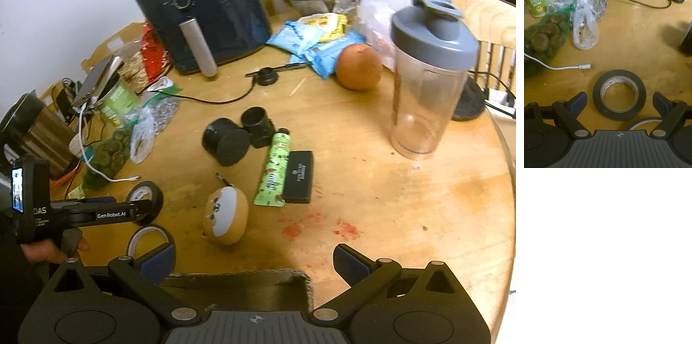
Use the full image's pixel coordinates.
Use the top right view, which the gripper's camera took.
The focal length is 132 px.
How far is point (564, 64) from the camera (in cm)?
18.0
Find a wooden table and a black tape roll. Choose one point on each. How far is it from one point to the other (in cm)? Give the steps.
Wooden table: pixel (639, 34), depth ≈ 20.5 cm
Black tape roll: pixel (619, 95), depth ≈ 16.2 cm
Difference across the image ≈ 9.1 cm
Depth difference = 20.5 − 16.2 = 4.3 cm
Distance = √(difference across the image² + depth difference²) = √(9.1² + 4.3²) = 10.1 cm
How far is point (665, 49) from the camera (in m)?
0.194
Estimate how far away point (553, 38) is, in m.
0.181
